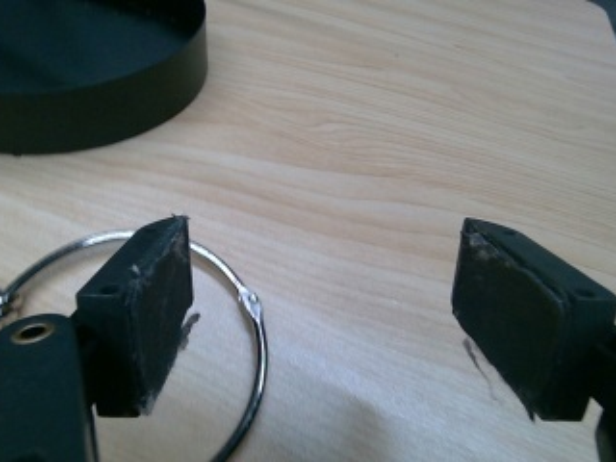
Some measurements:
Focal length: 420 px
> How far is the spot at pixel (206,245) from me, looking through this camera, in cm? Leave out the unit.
15.7
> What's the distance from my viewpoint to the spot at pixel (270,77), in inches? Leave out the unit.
9.3
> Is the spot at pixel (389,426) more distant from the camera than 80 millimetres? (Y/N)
Y
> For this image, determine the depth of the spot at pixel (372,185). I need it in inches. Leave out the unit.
7.5
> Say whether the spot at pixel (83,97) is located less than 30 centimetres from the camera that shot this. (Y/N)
Y
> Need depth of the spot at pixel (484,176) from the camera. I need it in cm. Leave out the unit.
20.6
